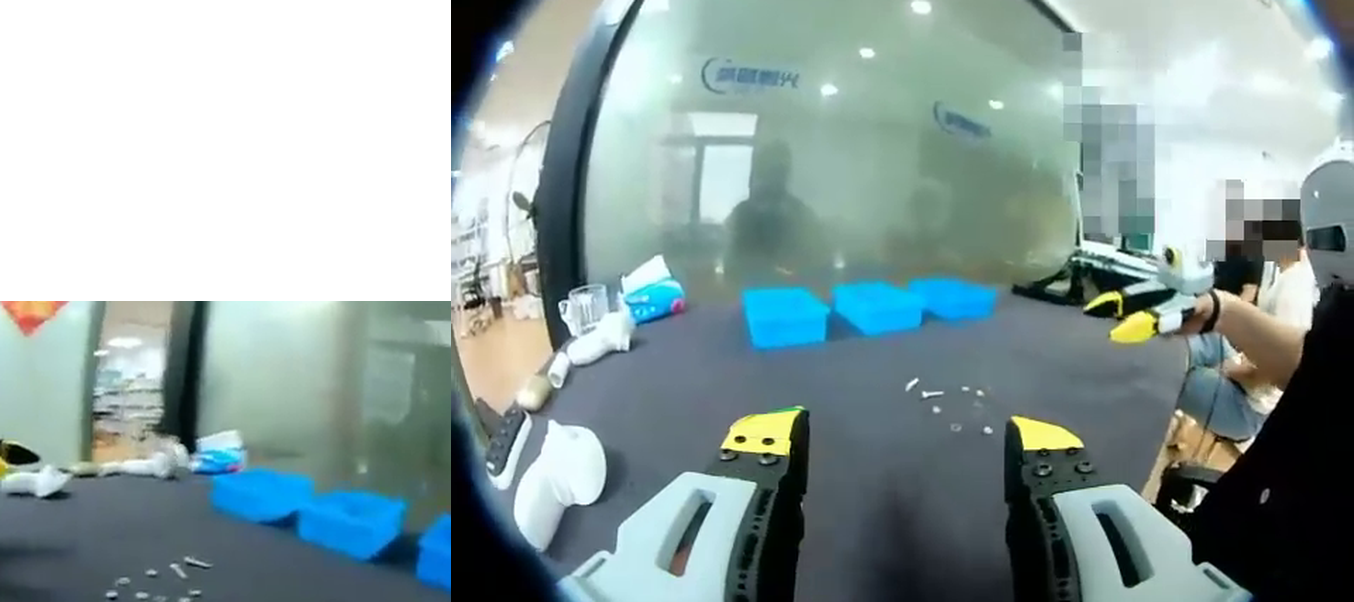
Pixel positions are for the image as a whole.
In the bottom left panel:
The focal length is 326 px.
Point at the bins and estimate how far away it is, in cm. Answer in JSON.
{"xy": [263, 493], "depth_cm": 49.1}
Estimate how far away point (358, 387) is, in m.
0.659
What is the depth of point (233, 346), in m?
0.886
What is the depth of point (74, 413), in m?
1.573
